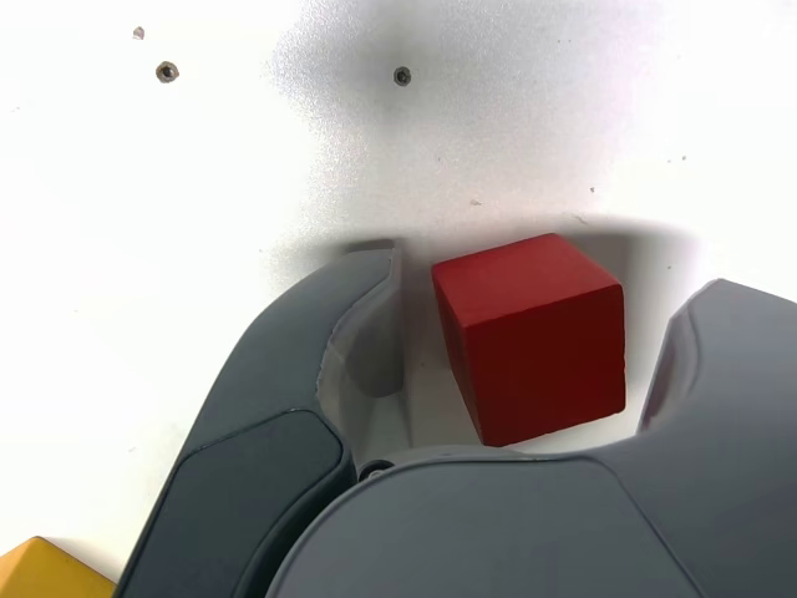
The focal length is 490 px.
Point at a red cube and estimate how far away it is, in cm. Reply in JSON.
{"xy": [529, 334], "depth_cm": 11.8}
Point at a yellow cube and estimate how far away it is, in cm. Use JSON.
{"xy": [44, 567], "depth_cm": 16.7}
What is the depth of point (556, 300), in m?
0.116
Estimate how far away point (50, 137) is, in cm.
12.1
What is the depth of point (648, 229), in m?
0.154
